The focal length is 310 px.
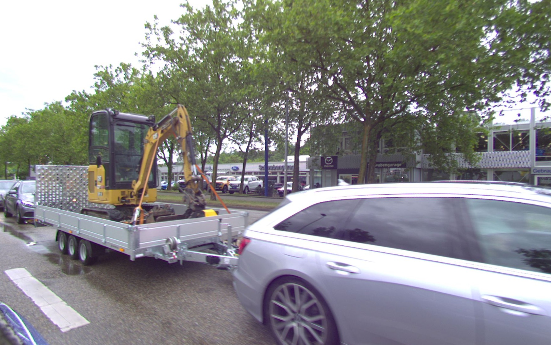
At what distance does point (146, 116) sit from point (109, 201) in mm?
1874

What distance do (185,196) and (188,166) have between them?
49 centimetres

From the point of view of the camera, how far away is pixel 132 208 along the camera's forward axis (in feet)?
19.9

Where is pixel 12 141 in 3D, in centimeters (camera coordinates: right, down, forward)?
(-3799, -444, 4406)

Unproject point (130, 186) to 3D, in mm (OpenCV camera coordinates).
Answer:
(-2842, 259, 5990)

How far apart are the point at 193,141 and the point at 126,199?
7.36 ft

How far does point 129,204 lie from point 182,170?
1.86 m

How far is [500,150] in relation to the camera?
23.6m

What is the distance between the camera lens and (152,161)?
5.77 m

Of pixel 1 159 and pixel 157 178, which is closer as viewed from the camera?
pixel 157 178

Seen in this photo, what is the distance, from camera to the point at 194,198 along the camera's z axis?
467 cm

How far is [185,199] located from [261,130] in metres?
13.2

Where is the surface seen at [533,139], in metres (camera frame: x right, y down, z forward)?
(22.11, -2.77, 26.95)

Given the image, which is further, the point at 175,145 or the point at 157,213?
the point at 157,213

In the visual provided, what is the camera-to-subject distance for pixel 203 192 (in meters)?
4.84

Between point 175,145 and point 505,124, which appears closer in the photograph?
point 175,145

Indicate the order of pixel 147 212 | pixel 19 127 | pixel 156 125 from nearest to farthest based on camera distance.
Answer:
pixel 156 125 < pixel 147 212 < pixel 19 127

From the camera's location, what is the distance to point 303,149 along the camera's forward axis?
92.3 ft

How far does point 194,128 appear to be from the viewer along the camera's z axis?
5.09 meters

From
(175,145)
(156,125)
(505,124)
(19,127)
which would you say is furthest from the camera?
(19,127)

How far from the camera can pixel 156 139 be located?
5.45m

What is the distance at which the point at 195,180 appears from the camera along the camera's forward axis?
476cm

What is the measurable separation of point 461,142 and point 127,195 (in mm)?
21292
